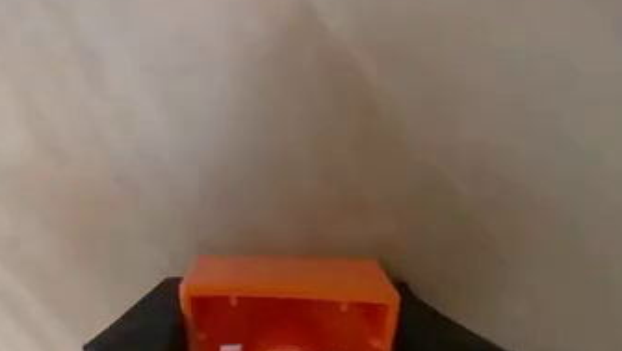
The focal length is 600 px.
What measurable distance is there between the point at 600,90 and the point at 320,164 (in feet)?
0.136

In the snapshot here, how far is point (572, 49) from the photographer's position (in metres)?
0.092

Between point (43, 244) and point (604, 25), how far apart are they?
0.307ft

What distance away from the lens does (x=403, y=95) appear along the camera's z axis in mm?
94

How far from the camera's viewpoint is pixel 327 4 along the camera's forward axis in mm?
92

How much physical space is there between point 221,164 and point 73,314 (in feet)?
0.126

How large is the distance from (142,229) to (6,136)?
28mm

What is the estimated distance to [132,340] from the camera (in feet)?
0.247

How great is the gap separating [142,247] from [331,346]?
0.119 ft

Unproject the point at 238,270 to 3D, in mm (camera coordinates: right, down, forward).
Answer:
(-11, 14, 90)

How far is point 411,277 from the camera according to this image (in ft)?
0.322

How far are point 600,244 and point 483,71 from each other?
0.032 meters

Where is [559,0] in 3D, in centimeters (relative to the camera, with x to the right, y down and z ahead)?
(3.5, -2.4, 9.1)

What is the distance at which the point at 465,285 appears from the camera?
98 millimetres

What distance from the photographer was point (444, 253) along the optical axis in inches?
3.82

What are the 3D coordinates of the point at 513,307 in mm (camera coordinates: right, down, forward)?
(31, 21, 98)

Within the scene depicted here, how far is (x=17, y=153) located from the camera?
0.097m

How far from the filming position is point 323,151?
0.313 feet
